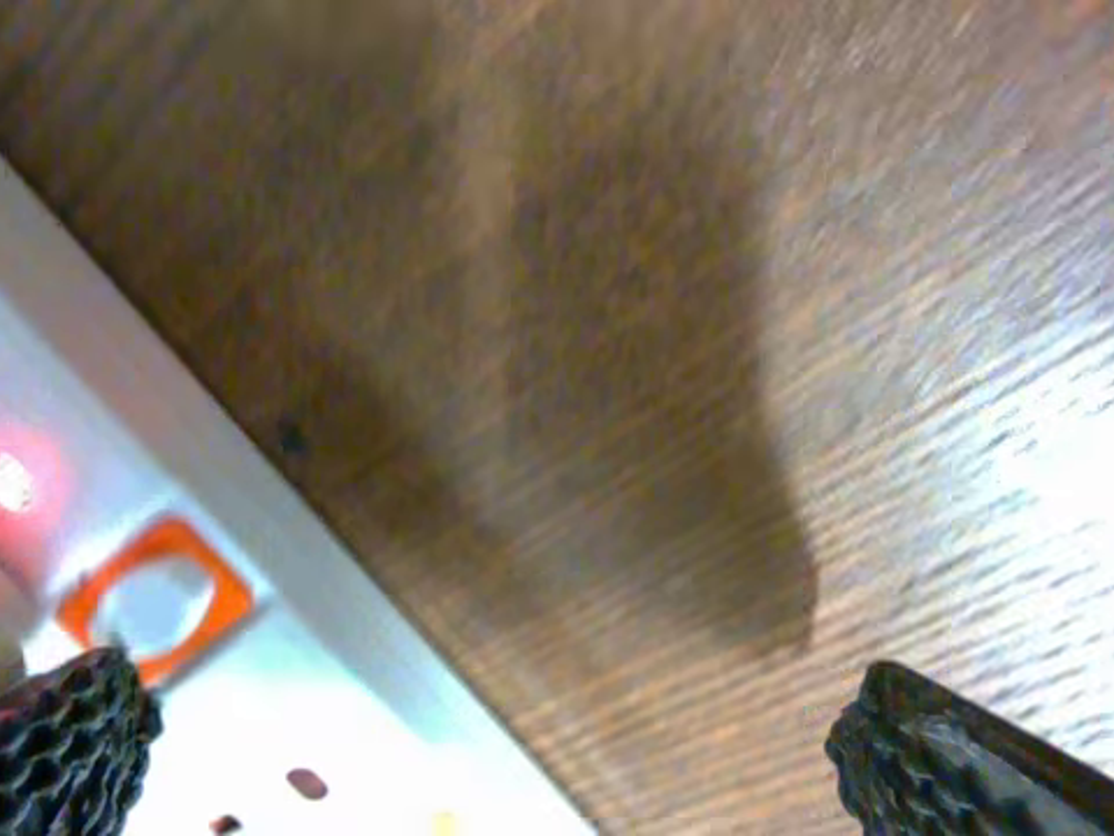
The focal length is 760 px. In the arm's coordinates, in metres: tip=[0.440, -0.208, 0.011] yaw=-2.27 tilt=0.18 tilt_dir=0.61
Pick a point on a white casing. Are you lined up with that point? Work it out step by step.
White casing: at (342, 674)
Where the gripper would land: (522, 599)
Gap right in the image ≈ -0.021 m
Gap up in the image ≈ 0.000 m
Image right, in the arm's axes = (cos(yaw), sin(yaw)) = (cos(-2.27), sin(-2.27)) = (-0.644, -0.765)
Image up, in the arm's axes = (-sin(yaw), cos(yaw)) = (0.765, -0.644)
Move = gap right * image right + gap up * image up = -0.021 * (-0.644, -0.765) + 0.000 * (0.765, -0.644) = (0.014, 0.016) m
Target = tip + move = (0.440, -0.208) + (0.014, 0.016) = (0.454, -0.192) m
Length of the move = sqrt(0.014^2 + 0.016^2) = 0.021 m
Lined up (within 0.02 m)? 0.021 >= 0.02, so no
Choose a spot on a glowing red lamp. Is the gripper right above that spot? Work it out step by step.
Glowing red lamp: at (3, 484)
Where the gripper would land: (522, 599)
Gap right in the image ≈ -0.059 m
Gap up in the image ≈ 0.027 m
Image right, in the arm's axes = (cos(yaw), sin(yaw)) = (cos(-2.27), sin(-2.27)) = (-0.644, -0.765)
Image up, in the arm's axes = (-sin(yaw), cos(yaw)) = (0.765, -0.644)
Move = gap right * image right + gap up * image up = -0.059 * (-0.644, -0.765) + 0.027 * (0.765, -0.644) = (0.059, 0.028) m
Target = tip + move = (0.440, -0.208) + (0.059, 0.028) = (0.499, -0.180) m
Length of the move = sqrt(0.059^2 + 0.028^2) = 0.065 m
Lined up (within 0.02 m)? 0.065 >= 0.02, so no
